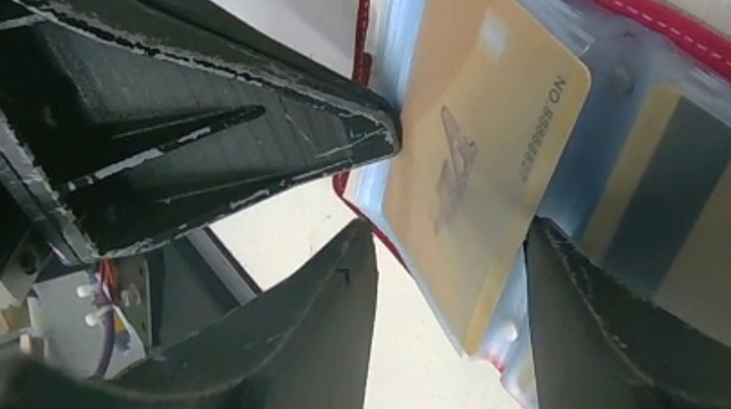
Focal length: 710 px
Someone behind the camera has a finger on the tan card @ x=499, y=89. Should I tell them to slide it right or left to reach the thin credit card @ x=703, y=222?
right
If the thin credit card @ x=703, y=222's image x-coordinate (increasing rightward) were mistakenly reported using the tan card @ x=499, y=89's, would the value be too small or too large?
too small
